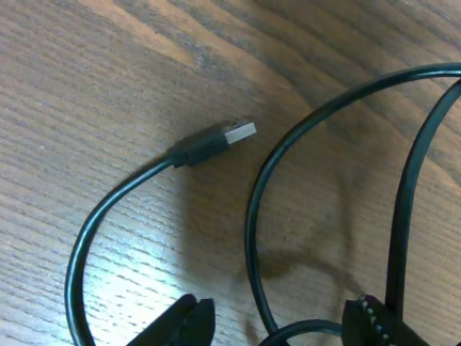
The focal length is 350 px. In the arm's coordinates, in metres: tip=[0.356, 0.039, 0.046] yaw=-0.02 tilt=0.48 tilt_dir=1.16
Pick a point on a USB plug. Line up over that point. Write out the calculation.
USB plug: pixel (226, 136)
Spot straight below the gripper: (252, 269)
Gap right in the image ≈ -0.012 m
Gap up in the image ≈ 0.056 m
Image right, in the arm's axes = (cos(yaw), sin(yaw)) = (cos(-0.02), sin(-0.02)) = (1.000, -0.020)
Image up, in the arm's axes = (-sin(yaw), cos(yaw)) = (0.020, 1.000)
Move = gap right × image right + gap up × image up = -0.012 × (1.000, -0.020) + 0.056 × (0.020, 1.000) = (-0.011, 0.056) m
Target = tip + move = (0.356, 0.039) + (-0.011, 0.056) = (0.345, 0.095) m
Distance to move = √((-0.011)² + 0.056²) = 0.057 m
Lined up already (within 0.02 m)? 0.057 ≥ 0.02, so no
